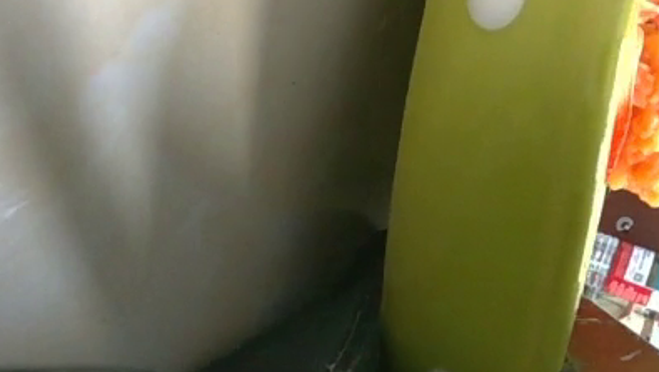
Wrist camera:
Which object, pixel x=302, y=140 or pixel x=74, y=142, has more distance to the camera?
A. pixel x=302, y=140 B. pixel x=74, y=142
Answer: A
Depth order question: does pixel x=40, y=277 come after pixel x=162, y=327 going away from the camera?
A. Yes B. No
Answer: B
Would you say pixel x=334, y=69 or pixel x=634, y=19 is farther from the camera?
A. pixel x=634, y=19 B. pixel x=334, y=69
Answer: B
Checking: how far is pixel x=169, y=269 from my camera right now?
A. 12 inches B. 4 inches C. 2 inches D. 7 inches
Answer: B
